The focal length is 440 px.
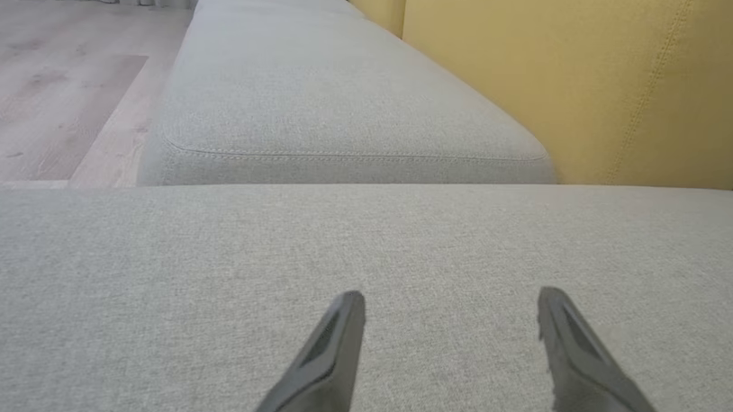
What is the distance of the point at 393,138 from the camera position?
58.9 cm

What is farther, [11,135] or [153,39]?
[153,39]

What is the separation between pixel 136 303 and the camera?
0.771 ft

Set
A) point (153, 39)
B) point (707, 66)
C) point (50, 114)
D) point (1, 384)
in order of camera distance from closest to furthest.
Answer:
1. point (1, 384)
2. point (707, 66)
3. point (50, 114)
4. point (153, 39)

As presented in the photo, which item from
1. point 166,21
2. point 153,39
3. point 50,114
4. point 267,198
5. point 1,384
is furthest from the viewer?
point 166,21

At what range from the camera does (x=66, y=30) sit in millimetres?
2461

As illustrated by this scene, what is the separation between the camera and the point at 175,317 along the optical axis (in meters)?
0.226

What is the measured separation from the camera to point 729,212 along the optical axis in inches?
16.46

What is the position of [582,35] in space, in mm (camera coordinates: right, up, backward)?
(330, 266, -665)

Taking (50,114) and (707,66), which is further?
(50,114)

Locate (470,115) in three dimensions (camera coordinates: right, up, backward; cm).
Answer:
(16.2, 14.1, -69.2)

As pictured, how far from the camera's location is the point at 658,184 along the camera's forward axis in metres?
0.616

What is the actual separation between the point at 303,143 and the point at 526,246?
331 millimetres

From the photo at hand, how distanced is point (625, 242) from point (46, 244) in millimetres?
389

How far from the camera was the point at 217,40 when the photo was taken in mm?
916

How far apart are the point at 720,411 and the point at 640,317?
0.068 metres

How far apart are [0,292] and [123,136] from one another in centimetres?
126.6

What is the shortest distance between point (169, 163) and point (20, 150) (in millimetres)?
956

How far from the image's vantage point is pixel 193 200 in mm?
356

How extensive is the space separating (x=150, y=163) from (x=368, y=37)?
0.719 metres

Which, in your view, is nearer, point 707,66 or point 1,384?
point 1,384

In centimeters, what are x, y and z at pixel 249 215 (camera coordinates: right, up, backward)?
(-8.0, -0.8, -32.9)

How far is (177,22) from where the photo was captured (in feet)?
9.813
